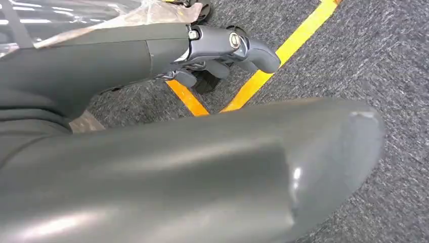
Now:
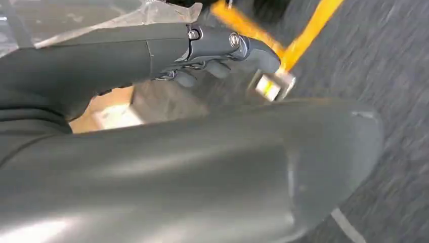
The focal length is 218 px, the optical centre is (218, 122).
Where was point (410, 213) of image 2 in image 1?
out of view
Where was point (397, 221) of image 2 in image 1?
out of view
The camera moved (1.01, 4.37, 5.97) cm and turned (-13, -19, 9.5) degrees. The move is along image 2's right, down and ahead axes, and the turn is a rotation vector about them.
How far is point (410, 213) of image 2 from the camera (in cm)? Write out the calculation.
Same point in image 1: out of view, so can't triangulate
Depth by eye ≈ 52.5 cm
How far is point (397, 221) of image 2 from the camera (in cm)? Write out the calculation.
Same point in image 1: out of view, so can't triangulate
Depth by eye ≈ 54.7 cm
